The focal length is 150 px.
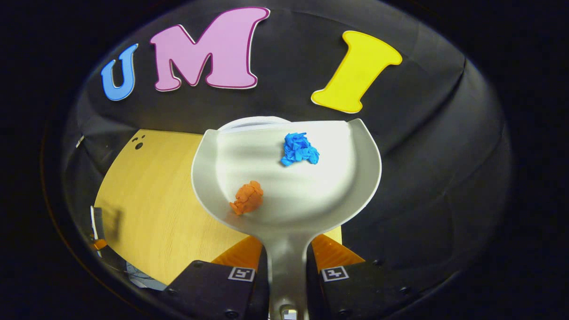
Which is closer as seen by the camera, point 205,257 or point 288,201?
point 288,201

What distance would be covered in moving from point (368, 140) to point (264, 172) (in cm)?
12.9

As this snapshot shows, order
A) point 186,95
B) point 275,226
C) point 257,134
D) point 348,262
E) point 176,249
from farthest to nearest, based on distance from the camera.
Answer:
1. point 186,95
2. point 176,249
3. point 257,134
4. point 275,226
5. point 348,262

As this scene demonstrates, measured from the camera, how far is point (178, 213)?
349 mm

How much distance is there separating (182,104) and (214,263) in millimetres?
553

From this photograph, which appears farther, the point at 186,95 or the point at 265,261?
the point at 186,95

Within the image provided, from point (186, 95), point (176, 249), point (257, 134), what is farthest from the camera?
point (186, 95)

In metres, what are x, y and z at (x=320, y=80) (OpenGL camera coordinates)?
(0.089, 0.230, -0.325)

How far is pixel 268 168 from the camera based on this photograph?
17.6 centimetres

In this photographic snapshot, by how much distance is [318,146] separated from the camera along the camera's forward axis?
0.593 ft

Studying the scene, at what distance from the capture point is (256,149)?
0.19 meters

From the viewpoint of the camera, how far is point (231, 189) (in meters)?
0.17

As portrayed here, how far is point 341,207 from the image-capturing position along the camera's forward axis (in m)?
0.14

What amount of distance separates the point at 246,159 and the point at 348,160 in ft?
0.41

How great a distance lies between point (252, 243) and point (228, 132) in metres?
0.16

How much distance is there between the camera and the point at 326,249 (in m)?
0.09

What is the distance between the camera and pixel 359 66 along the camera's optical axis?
255 mm

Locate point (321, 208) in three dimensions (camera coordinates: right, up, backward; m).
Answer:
(0.038, -0.057, -0.147)

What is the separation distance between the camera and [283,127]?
19.3 centimetres

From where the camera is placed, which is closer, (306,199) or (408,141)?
(306,199)

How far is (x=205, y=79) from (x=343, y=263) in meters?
0.50

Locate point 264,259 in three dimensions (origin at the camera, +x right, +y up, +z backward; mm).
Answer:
(-14, -78, -82)

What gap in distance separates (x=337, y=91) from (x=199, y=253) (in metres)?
0.63
